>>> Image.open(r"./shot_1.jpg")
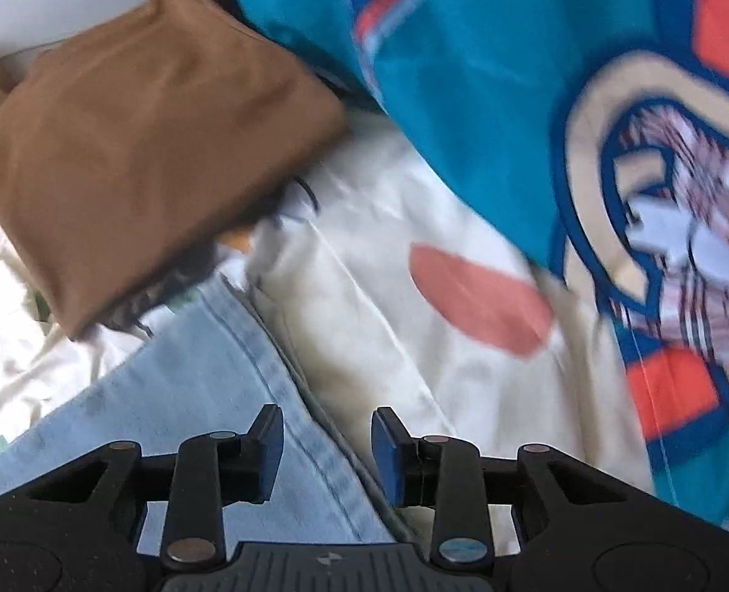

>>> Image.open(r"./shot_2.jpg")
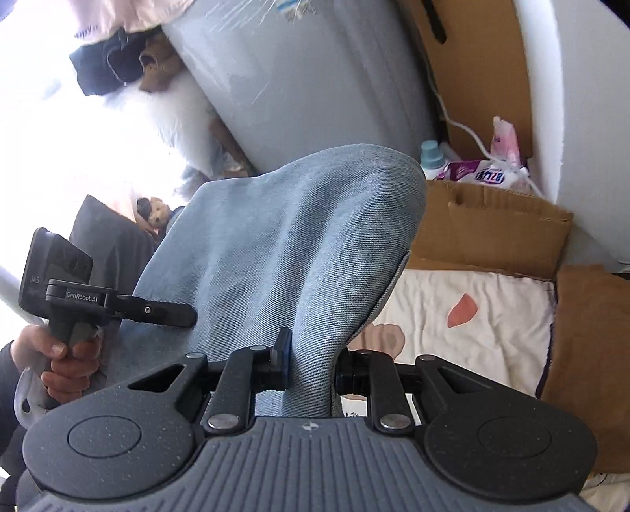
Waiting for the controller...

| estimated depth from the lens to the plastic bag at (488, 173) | 45.4 centimetres |
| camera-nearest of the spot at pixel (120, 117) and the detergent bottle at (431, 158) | The detergent bottle at (431, 158) |
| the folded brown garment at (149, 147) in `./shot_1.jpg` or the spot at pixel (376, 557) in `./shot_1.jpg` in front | The spot at pixel (376, 557) in `./shot_1.jpg` |
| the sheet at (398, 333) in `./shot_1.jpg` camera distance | 26.3 centimetres |
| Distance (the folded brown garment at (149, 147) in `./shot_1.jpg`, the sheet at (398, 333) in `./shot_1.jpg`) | 21.5 centimetres |
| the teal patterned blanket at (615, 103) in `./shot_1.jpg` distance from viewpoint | 17.6 centimetres |
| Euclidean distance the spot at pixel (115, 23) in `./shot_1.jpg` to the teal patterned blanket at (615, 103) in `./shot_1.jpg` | 45.8 centimetres |
